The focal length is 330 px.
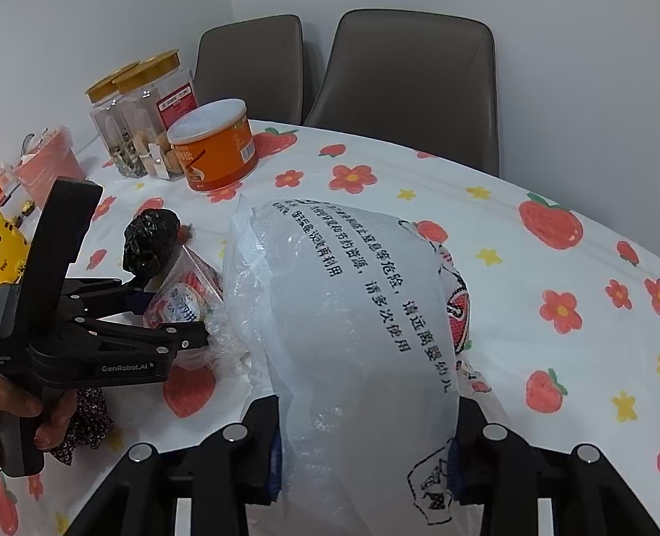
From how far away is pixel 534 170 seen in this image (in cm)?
72.9

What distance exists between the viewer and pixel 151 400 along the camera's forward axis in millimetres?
218

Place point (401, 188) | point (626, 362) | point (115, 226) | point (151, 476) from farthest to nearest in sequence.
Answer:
point (115, 226)
point (401, 188)
point (626, 362)
point (151, 476)

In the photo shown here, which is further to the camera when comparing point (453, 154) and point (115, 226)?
point (453, 154)

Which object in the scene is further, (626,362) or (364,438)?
(626,362)

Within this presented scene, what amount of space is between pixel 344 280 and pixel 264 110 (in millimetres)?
893

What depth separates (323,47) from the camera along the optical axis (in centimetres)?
82.0

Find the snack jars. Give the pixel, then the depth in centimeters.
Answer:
(142,108), 32.7 centimeters

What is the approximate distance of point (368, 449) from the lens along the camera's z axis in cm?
7.3

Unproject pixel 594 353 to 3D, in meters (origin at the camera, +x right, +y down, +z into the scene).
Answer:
(0.210, 0.065, 0.190)

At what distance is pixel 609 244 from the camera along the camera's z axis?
253mm

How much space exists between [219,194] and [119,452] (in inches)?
11.51

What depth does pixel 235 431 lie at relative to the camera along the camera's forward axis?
0.250 ft

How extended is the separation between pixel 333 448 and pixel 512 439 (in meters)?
0.047

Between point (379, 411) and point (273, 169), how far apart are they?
0.355 meters

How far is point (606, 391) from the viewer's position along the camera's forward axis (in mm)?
168

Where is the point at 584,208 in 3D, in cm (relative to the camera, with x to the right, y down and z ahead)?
(70.5, -18.3, 70.0)

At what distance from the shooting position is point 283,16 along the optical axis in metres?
0.689
